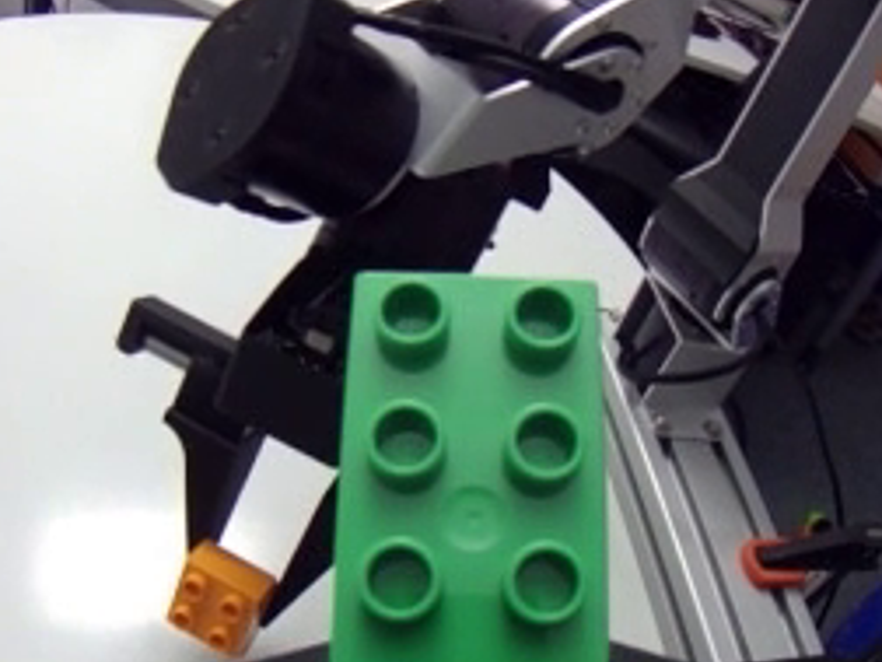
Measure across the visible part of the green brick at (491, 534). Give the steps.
Physical size ≈ 3.2 cm
Endpoints: (337, 534), (603, 534)
Apparent size = 603 − 337 = 266 px
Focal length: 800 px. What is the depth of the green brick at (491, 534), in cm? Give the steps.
Depth = focal length × physical size ÷ apparent size = 800 × 3.2 ÷ 266 = 9.6 cm
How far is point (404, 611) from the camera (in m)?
0.087
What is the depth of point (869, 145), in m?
1.695
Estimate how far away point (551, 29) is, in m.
0.215
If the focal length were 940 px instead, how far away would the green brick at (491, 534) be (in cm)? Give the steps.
Depth = focal length × physical size ÷ apparent size = 940 × 3.2 ÷ 266 = 11.3 cm
